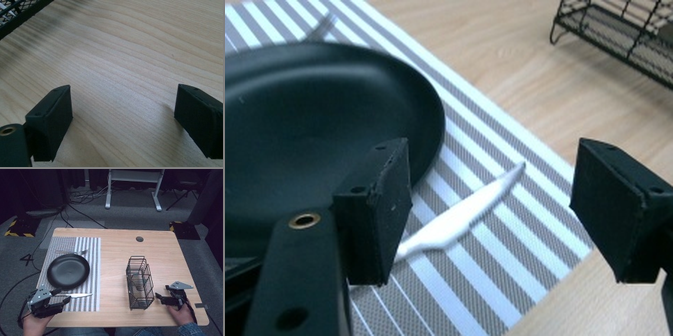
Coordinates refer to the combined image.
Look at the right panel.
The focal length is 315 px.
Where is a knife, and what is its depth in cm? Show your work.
Location: (463, 215)
Edge pixels: (455, 205), (471, 228)
Size in the image = √((471 − 455)² + (228 − 205)²) = 28 px
Real size ≈ 2.0 cm
Distance = focal length × real size ÷ size in the image = 315 × 2.0 ÷ 28 = 22.5 cm
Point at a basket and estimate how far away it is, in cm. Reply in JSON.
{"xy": [666, 61], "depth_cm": 39.0}
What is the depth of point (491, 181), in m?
0.244
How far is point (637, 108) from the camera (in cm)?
32.5
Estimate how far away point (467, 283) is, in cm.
19.5
